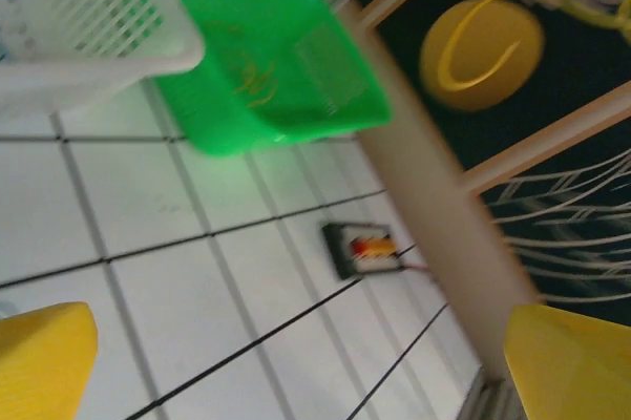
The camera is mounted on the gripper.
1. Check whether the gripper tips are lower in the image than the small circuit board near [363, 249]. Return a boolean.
true
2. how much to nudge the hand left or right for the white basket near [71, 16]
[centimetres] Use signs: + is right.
-18.8
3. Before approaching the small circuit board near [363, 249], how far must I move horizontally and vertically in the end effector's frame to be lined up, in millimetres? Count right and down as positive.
[82, 233]
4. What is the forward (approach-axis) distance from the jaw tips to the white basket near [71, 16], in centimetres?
29.6
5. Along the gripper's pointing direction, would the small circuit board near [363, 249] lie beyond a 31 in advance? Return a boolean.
false
